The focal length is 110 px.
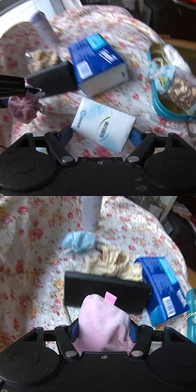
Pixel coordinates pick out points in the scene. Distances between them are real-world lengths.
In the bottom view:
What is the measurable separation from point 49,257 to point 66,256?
0.04m

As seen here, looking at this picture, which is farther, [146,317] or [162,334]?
[146,317]

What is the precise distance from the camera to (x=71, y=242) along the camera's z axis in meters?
0.24

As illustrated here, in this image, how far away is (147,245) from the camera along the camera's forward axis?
336 millimetres

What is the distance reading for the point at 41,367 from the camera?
0.04 meters

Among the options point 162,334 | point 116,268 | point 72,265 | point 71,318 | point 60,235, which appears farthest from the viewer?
point 60,235

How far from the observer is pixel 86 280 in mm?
184

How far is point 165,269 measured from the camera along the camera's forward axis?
21.8cm

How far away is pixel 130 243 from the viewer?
324 millimetres

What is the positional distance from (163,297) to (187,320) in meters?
0.15

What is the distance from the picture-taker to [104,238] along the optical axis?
31.9 centimetres

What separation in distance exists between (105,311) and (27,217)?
0.24m

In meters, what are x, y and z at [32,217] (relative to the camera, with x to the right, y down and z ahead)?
(-0.143, -0.162, 0.168)

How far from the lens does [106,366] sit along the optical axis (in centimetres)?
5.2

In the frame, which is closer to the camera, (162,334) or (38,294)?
(162,334)

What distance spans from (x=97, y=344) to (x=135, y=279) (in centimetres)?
12.7

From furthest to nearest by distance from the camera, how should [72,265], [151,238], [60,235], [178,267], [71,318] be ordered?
[151,238] > [178,267] > [60,235] > [72,265] > [71,318]

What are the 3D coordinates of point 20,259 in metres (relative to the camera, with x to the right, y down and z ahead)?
(-0.152, -0.066, 0.174)

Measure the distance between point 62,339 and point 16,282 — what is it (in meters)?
0.17

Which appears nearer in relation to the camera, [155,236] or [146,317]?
[146,317]

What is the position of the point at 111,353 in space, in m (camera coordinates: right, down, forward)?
(0.008, 0.037, 0.062)

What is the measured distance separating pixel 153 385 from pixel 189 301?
32.1 cm

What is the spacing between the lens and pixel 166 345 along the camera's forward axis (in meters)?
0.06
